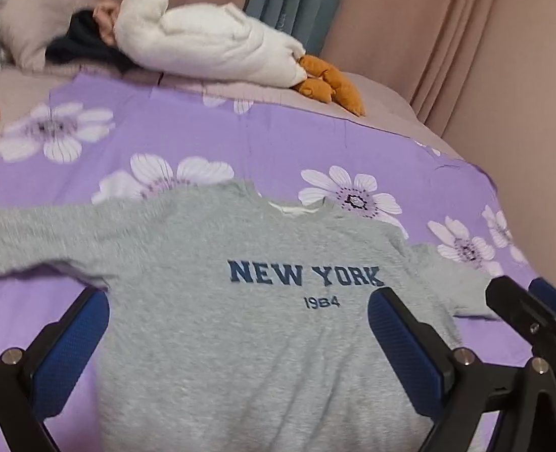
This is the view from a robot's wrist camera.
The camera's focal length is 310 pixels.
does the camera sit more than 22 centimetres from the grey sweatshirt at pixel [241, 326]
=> yep
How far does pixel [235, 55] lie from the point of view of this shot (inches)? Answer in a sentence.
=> The range from the camera to pixel [235, 55] is 25.5 inches.
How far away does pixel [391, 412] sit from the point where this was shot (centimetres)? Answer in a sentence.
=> Pixel [391, 412] has a depth from the camera of 25.8 centimetres.
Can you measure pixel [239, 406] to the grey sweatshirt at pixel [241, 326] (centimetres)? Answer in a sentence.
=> A straight line from pixel [239, 406] to the grey sweatshirt at pixel [241, 326] would be 8.4 centimetres long.
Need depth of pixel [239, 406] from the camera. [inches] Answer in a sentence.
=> The distance between the lens and pixel [239, 406] is 8.8 inches.
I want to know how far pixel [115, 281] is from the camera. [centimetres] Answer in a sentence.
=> The estimated depth of pixel [115, 281] from the camera is 24.9 centimetres.
